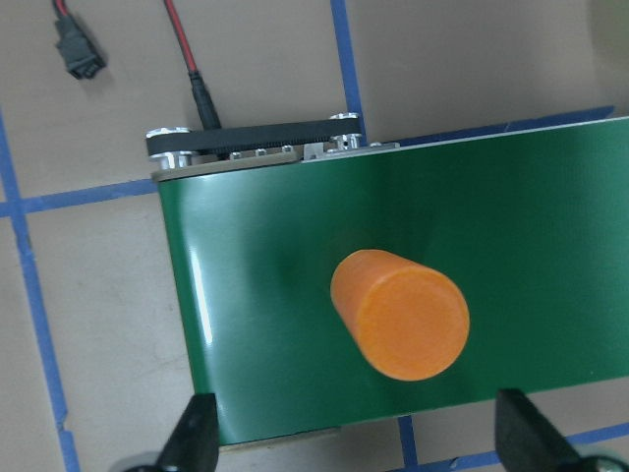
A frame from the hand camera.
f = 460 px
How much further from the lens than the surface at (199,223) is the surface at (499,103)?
Approximately 86 millimetres
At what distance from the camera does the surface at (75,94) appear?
Approximately 286 millimetres
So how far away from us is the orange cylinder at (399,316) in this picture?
Approximately 165 millimetres
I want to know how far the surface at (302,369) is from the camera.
Approximately 233 millimetres
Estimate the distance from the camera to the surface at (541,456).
Approximately 113 millimetres
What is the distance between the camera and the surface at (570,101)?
Approximately 310 millimetres
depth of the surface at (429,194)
Approximately 226 millimetres
